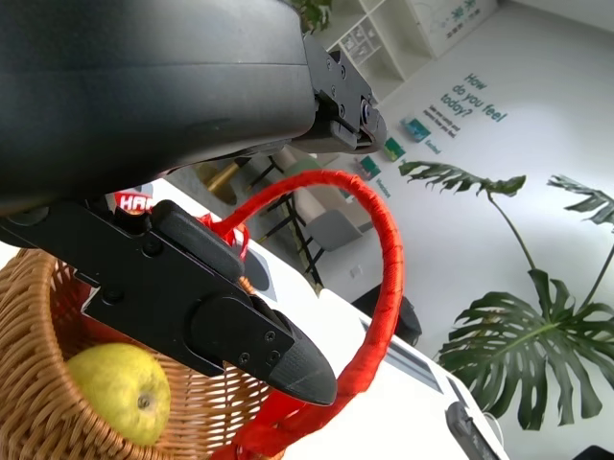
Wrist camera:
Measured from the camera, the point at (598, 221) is 1.68 m away.
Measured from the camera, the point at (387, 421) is 0.58 m away.
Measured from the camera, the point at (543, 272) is 1.37 m away.
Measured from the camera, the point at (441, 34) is 3.57 m away.
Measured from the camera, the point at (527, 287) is 2.32 m away.
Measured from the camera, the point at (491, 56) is 3.29 m away.
